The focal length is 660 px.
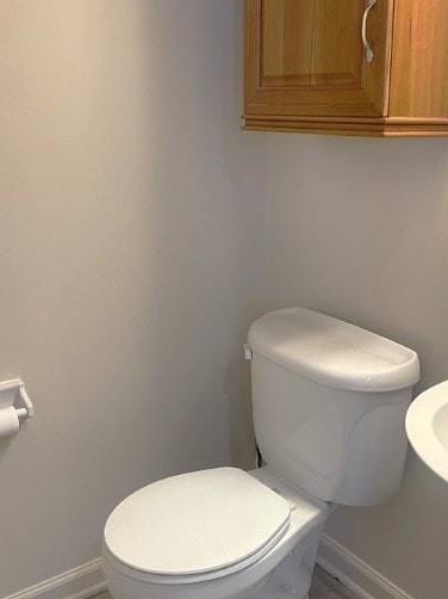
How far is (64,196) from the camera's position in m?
1.62

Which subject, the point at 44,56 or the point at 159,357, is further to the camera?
the point at 159,357

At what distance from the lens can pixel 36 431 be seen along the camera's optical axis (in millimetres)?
1734

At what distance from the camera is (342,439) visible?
155 centimetres

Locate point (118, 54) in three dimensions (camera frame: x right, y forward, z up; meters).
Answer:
(-0.26, 1.60, 0.60)

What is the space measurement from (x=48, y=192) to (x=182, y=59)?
50cm

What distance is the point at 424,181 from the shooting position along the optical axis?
1.48 meters

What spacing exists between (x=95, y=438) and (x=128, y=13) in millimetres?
1104

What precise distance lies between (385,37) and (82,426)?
123cm

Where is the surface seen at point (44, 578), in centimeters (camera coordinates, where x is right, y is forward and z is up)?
(-47, 185, -74)

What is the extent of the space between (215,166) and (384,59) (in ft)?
2.32

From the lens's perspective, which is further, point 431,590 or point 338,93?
point 431,590

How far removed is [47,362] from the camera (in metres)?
1.71

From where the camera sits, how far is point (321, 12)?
53.4 inches

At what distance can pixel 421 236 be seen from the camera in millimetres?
1514

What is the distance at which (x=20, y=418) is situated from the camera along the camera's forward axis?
1681 mm

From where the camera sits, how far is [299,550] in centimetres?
173

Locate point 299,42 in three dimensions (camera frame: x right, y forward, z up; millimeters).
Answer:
(169, 1432, 575)

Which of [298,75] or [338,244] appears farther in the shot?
[338,244]

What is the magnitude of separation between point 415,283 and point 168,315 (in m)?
0.69

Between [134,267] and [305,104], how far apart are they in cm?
64
